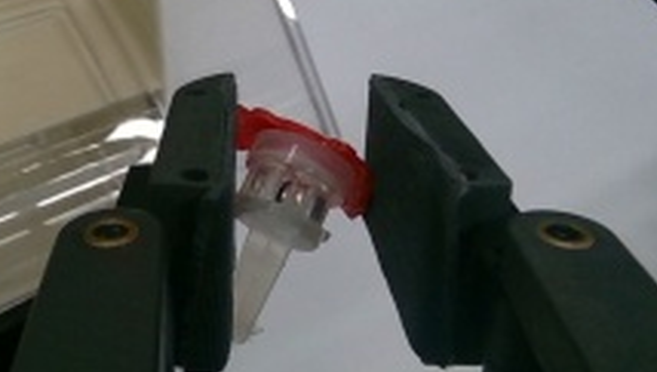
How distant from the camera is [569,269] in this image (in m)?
0.07

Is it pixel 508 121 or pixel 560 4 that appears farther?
pixel 560 4

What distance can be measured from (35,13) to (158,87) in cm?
5.4

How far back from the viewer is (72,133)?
21.0cm

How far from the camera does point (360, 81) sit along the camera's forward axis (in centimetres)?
40.7

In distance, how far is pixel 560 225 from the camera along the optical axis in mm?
80

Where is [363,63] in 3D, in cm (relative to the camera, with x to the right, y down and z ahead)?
(2.1, -7.7, 41.5)

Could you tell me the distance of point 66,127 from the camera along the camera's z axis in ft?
0.69

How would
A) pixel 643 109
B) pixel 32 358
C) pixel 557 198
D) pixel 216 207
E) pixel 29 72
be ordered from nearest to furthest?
pixel 32 358
pixel 216 207
pixel 29 72
pixel 557 198
pixel 643 109

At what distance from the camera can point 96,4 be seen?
232 mm

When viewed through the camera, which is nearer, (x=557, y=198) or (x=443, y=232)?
(x=443, y=232)

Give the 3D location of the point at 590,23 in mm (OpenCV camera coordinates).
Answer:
(190, -119, 497)

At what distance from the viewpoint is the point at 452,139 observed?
0.302ft

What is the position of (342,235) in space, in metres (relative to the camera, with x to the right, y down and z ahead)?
(0.006, 0.025, 0.350)

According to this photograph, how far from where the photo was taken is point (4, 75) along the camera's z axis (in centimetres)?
21.1

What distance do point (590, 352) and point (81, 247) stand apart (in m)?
0.05

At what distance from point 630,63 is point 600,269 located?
1.516 feet

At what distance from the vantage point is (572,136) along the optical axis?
432mm

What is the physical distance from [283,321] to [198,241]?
0.24m

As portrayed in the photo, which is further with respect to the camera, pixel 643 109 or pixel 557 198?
pixel 643 109

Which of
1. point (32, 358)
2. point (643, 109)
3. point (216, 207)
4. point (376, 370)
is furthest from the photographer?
point (643, 109)

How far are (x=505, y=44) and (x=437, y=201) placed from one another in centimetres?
40.0
